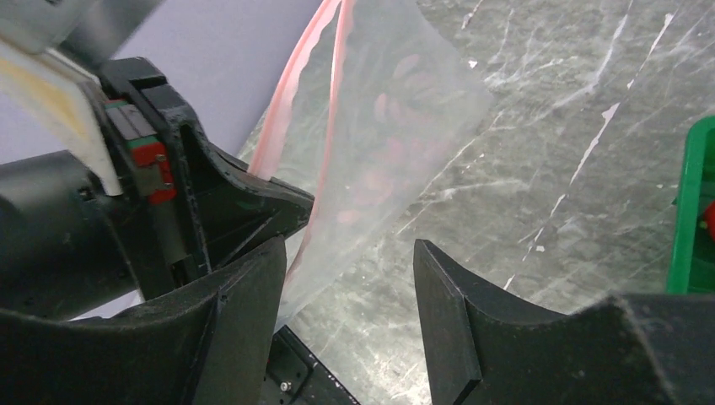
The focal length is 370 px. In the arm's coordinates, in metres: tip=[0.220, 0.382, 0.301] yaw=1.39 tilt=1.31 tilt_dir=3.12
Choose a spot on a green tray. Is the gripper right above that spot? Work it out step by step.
Green tray: pixel (698, 185)
Spot straight below the gripper: (499, 311)
Gap right in the picture ~ 0.172 m
Gap up in the picture ~ 0.080 m
Picture right, in the arm's axes = (cos(yaw), sin(yaw)) = (cos(1.39), sin(1.39)) = (0.180, 0.984)
Picture up, in the arm's axes = (-sin(yaw), cos(yaw)) = (-0.984, 0.180)
Move = gap right * picture right + gap up * picture up = 0.172 * (0.180, 0.984) + 0.080 * (-0.984, 0.180) = (-0.048, 0.184) m
Target = tip + move = (0.220, 0.382) + (-0.048, 0.184) = (0.172, 0.566) m
Length of the move = sqrt((-0.048)**2 + 0.184**2) = 0.190 m
Lined up (within 0.02 m)? 0.190 >= 0.02, so no
